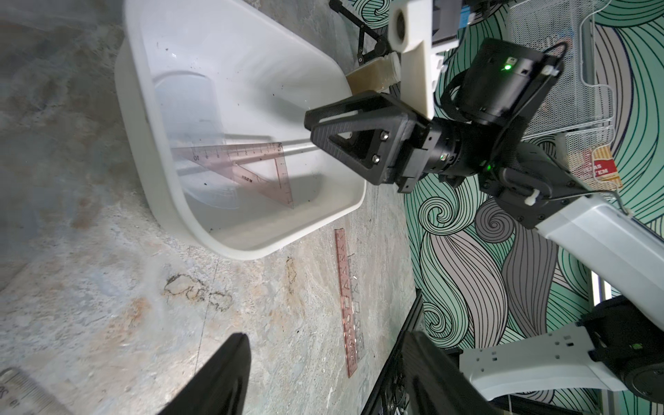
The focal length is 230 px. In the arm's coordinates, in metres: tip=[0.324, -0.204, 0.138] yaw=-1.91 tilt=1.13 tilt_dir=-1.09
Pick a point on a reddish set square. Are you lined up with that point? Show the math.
Reddish set square: at (233, 155)
Spot straight below the gripper: (177, 315)
Gap right in the image: about 0.026 m
Gap up in the image: about 0.127 m
Image right, in the arm's axes = (cos(yaw), sin(yaw)) = (cos(-1.91), sin(-1.91)) = (-0.333, -0.943)
Image up, in the arm's axes = (-sin(yaw), cos(yaw)) = (0.943, -0.333)
Move = gap right * image right + gap up * image up = 0.026 * (-0.333, -0.943) + 0.127 * (0.943, -0.333) = (0.111, -0.067) m
New position = tip + move = (0.324, -0.204) + (0.111, -0.067) = (0.435, -0.271) m
Length of the move = sqrt(0.111^2 + (-0.067)^2) = 0.130 m
Lined up (within 0.02 m)? 0.130 >= 0.02, so no
